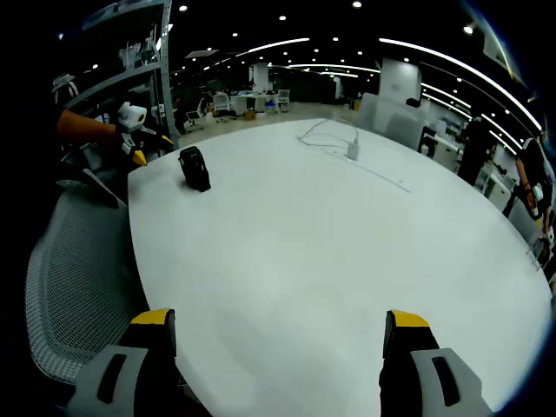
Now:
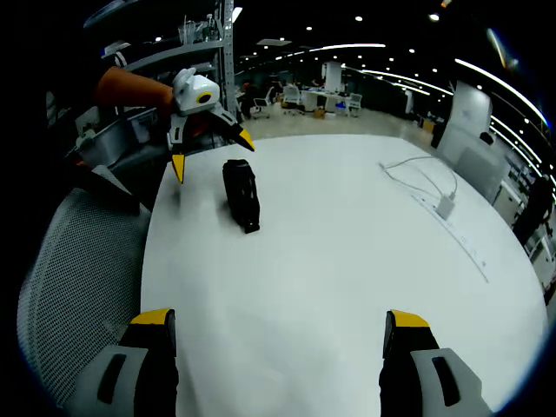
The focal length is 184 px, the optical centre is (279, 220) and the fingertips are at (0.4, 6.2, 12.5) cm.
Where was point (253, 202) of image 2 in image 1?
[204, 172]
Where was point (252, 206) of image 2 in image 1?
[203, 175]
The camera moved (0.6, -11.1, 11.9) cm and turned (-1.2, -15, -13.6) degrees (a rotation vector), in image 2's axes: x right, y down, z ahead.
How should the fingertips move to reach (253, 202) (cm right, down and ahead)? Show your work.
Match in image 1: (204, 172)
Lens distortion: too large to triangulate
Depth ≈ 27.0 cm
Right of the camera = (x - centre x) * depth / focal length = (253 - 279) * 27.0 / 184 = -3.8 cm
Down from the camera = (y - centre y) * depth / focal length = (202 - 220) * 27.0 / 184 = -2.6 cm
From the fingertips = (right, down, depth) - fingertips = (-3.8, -2.6, 27.0) - (0.4, 6.2, 12.5) = (-4.2, -8.8, 14.5) cm
Is that point where the fingertips would close? no
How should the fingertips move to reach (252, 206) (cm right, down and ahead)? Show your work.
Match in image 1: (203, 175)
Lens distortion: too large to triangulate
Depth ≈ 26.9 cm
Right of the camera = (x - centre x) * depth / focal length = (252 - 279) * 26.9 / 184 = -3.9 cm
Down from the camera = (y - centre y) * depth / focal length = (206 - 220) * 26.9 / 184 = -2.0 cm
From the fingertips = (right, down, depth) - fingertips = (-3.9, -2.0, 26.9) - (0.4, 6.2, 12.5) = (-4.3, -8.2, 14.4) cm
Is that point where the fingertips would close? no
